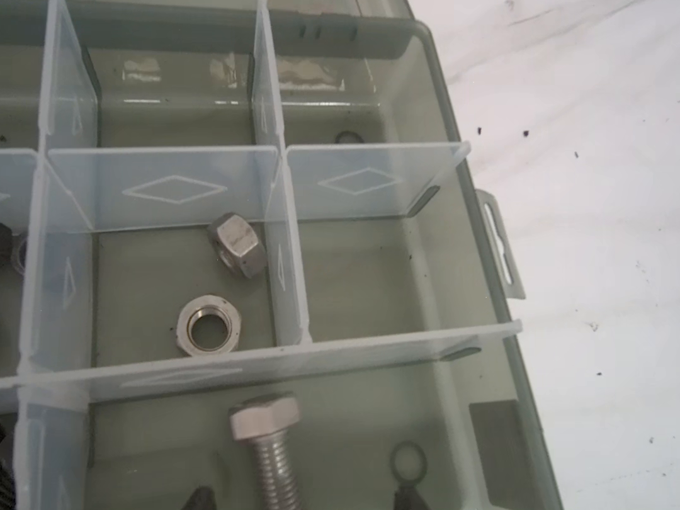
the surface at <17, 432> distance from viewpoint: 9.5 cm
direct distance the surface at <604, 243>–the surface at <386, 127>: 13.2 cm
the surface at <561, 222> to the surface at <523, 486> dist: 14.3 cm
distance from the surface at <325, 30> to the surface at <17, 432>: 17.4 cm
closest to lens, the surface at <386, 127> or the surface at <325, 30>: the surface at <325, 30>
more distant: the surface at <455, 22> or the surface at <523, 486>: the surface at <455, 22>
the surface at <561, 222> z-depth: 24.1 cm
